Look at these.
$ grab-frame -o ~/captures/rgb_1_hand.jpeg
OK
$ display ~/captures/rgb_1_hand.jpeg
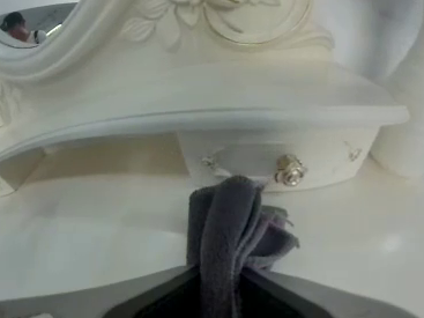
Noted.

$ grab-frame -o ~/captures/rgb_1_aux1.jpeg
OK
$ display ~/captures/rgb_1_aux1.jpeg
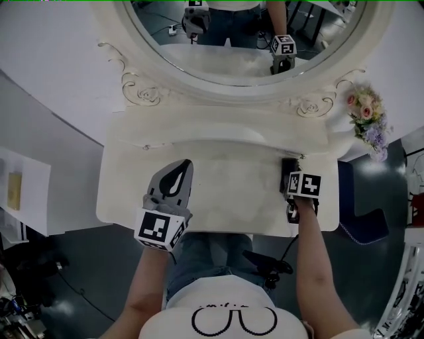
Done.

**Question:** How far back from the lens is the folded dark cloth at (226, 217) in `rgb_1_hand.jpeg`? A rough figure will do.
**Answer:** Roughly 4 inches from the viewpoint.

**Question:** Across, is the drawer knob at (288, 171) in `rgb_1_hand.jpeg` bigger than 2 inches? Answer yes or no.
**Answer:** No

